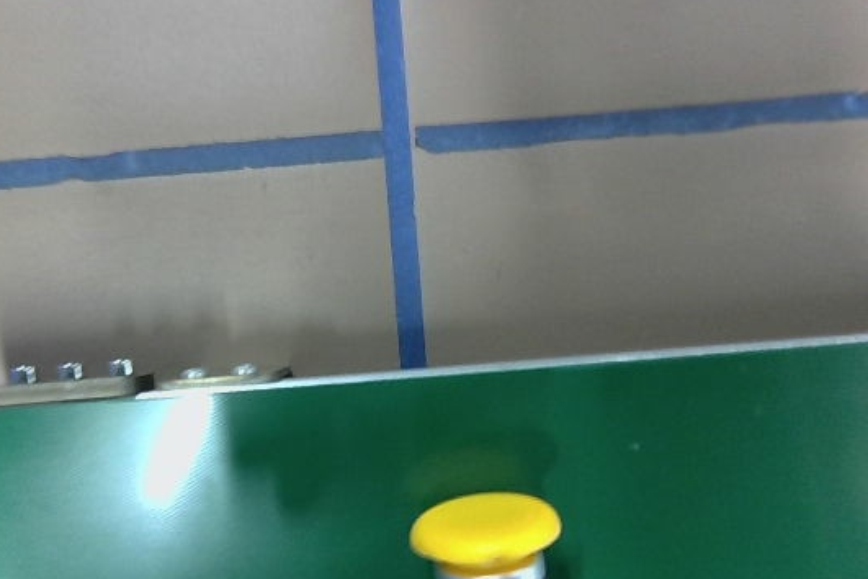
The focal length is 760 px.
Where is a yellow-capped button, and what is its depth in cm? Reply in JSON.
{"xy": [492, 530], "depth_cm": 20.8}
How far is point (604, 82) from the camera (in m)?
0.279
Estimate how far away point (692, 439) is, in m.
0.219
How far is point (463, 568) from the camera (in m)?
0.209
